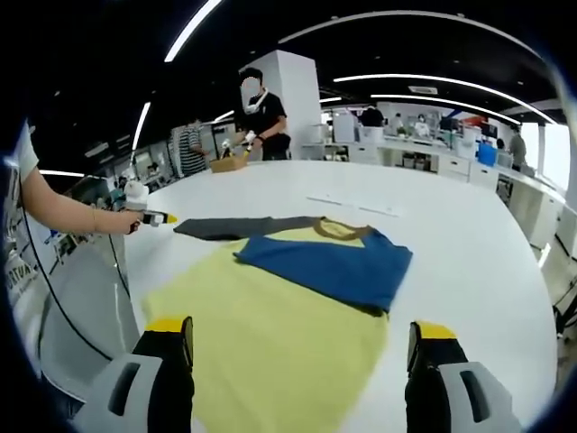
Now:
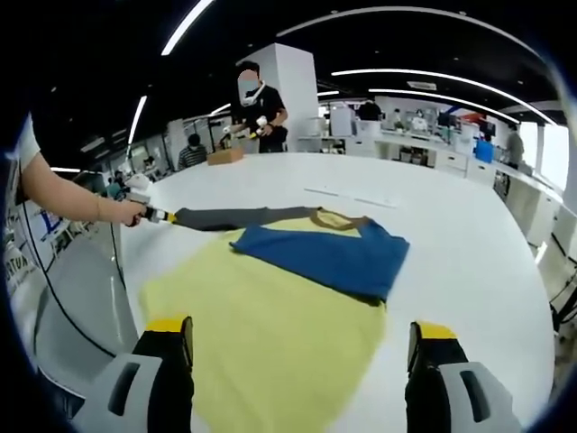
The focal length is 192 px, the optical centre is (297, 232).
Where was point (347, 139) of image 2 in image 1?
[350, 146]
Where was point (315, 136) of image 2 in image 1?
[319, 143]
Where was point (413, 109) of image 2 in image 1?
[415, 114]
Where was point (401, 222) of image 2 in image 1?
[404, 230]
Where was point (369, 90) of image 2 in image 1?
[371, 96]
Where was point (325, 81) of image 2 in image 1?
[328, 88]
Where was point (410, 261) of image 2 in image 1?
[413, 271]
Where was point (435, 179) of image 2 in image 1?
[438, 185]
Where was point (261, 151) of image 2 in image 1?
[264, 158]
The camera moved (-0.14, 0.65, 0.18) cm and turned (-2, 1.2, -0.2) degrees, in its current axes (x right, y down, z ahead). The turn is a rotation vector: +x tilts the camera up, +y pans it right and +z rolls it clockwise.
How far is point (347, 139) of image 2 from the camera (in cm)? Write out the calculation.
Match in image 1: (350, 146)
Lens distortion: too large to triangulate
Estimated depth ≈ 217.0 cm
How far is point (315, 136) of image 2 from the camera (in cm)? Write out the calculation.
Match in image 1: (319, 143)
Lens distortion: too large to triangulate
Estimated depth ≈ 248.1 cm
